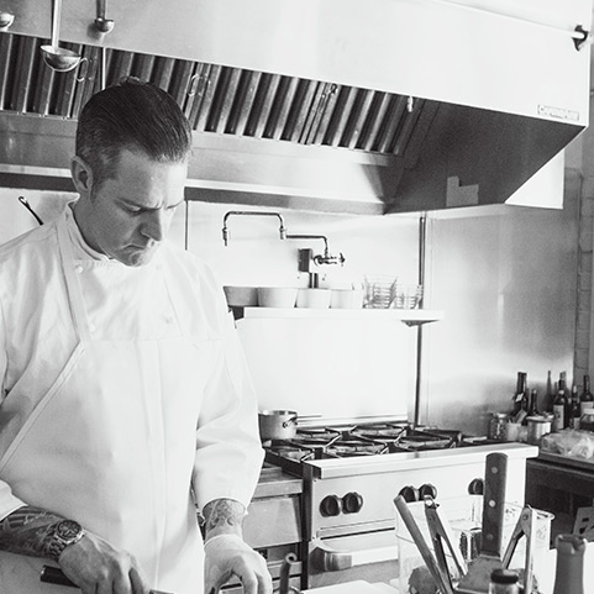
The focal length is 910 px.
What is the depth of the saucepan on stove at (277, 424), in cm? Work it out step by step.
Endpoints: (258, 425), (297, 425)
True span ≈ 17.3 cm
Span in pixels = 297 − 258 = 39 px
Distance = focal length × true span / span in pixels = 910 × 17.3 / 39 = 403.7 cm
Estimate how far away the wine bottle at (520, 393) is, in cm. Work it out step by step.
Endpoints: (526, 372), (517, 421)
True span ≈ 28.5 cm
Span in pixels = √((526 − 517)² + (421 − 372)²) = 50 px
Distance = focal length × true span / span in pixels = 910 × 28.5 / 50 = 518.7 cm
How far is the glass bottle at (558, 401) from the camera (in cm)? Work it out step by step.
Endpoints: (559, 373), (559, 430)
True span ≈ 32.6 cm
Span in pixels = 430 − 373 = 57 px
Distance = focal length × true span / span in pixels = 910 × 32.6 / 57 = 520.5 cm
